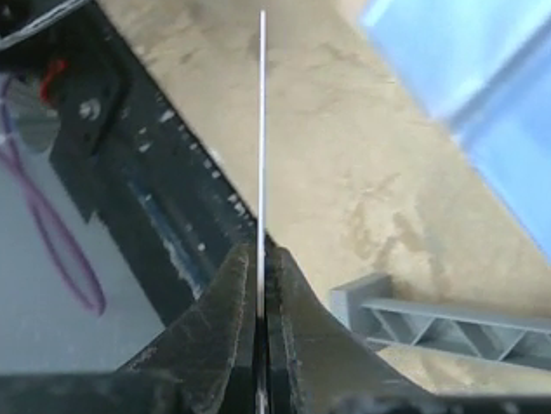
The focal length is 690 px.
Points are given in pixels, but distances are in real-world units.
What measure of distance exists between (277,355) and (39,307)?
51.4 centimetres

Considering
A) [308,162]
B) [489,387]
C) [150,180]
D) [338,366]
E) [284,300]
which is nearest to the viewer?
[489,387]

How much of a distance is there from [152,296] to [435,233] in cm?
21.1

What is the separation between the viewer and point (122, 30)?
0.424m

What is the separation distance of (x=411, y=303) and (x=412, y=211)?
0.039 metres

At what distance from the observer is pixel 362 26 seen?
0.935 feet

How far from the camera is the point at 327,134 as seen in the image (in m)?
0.318

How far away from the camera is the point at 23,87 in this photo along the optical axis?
1.692 feet

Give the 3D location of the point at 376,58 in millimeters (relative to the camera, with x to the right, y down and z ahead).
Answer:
(43, -64, 292)

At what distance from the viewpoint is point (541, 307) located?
25.8 centimetres

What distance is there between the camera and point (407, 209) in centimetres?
29.3

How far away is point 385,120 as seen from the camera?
0.294 meters

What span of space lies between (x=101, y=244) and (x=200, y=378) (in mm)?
408

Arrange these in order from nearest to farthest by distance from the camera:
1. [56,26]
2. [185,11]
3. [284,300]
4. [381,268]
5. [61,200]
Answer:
[284,300]
[381,268]
[185,11]
[56,26]
[61,200]

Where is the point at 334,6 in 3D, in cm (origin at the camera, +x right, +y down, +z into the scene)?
(2.6, -9.0, 30.3)

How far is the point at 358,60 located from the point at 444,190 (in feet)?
0.225

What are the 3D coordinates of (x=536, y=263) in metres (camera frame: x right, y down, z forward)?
(0.097, 0.021, 0.257)

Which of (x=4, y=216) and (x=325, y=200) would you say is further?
(x=4, y=216)

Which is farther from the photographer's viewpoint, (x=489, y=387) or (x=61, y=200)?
(x=61, y=200)

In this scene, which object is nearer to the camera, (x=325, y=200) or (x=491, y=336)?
(x=491, y=336)

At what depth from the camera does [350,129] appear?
308 millimetres

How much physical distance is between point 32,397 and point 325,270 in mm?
303

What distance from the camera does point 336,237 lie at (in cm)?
32.5
